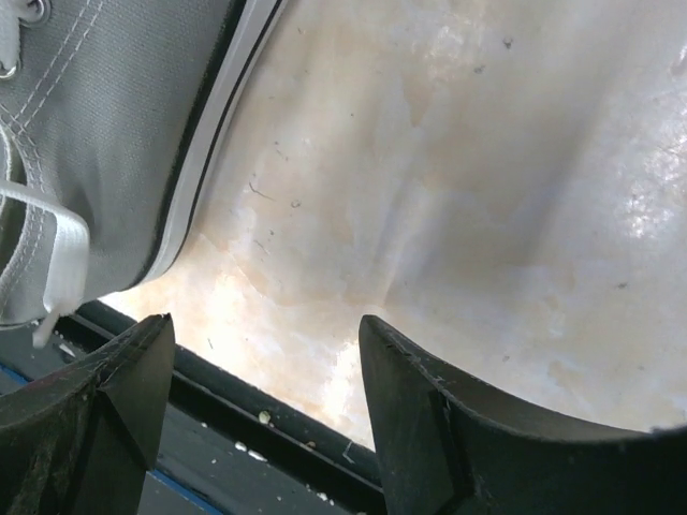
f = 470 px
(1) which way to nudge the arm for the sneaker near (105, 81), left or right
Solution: left
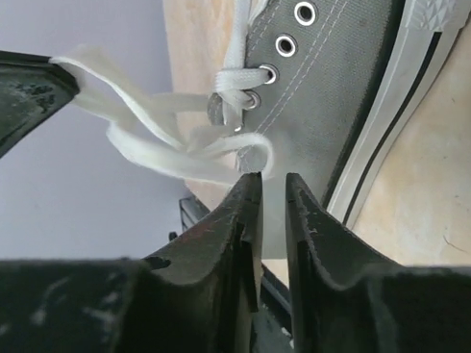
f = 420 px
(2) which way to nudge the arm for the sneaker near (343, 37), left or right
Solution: right
